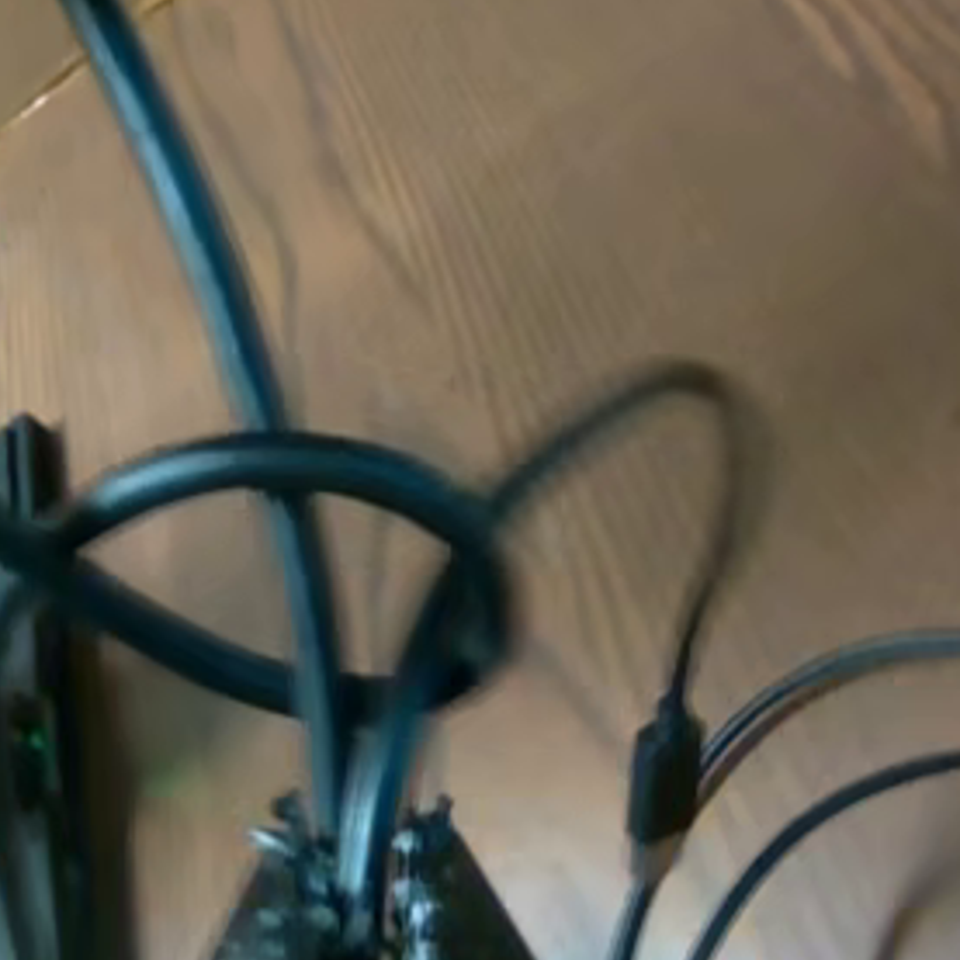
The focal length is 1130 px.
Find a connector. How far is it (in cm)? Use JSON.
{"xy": [667, 743], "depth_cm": 32.7}
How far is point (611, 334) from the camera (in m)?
0.416
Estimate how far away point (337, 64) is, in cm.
61.4
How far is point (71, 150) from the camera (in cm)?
74.7
